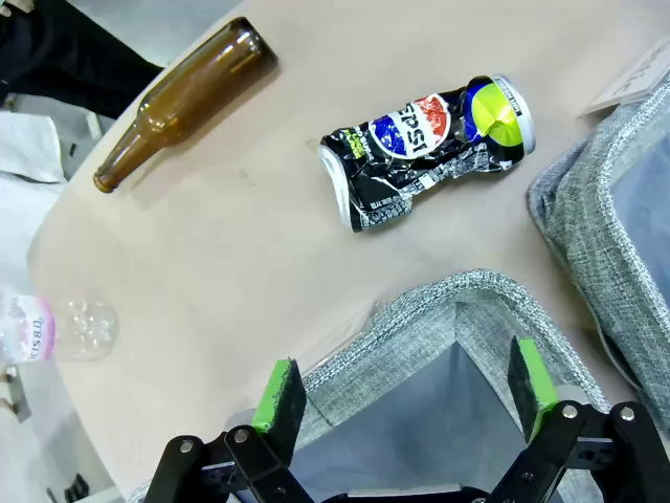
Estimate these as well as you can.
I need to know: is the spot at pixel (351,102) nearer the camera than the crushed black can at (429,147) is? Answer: no
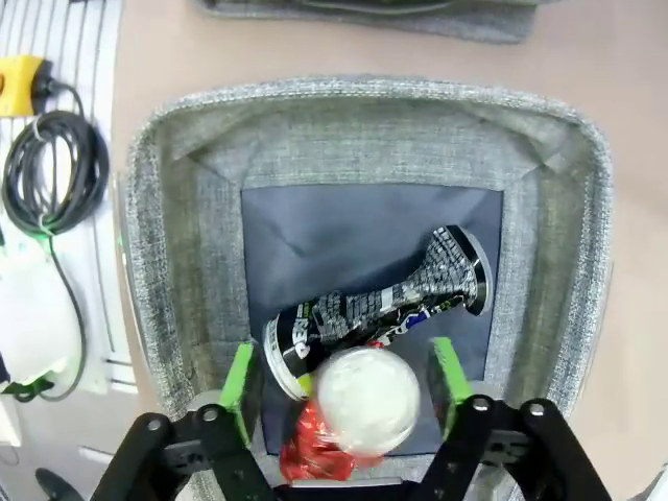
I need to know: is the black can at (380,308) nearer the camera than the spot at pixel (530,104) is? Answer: no
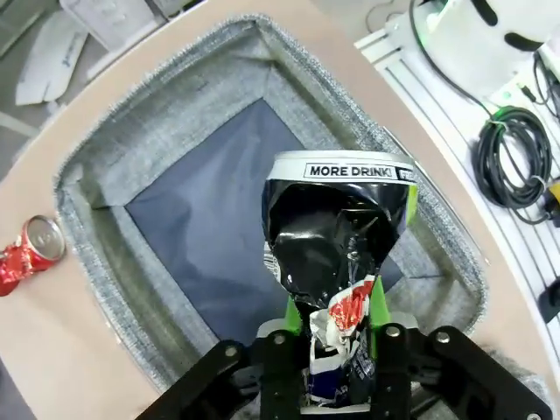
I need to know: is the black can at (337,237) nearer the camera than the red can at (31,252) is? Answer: yes
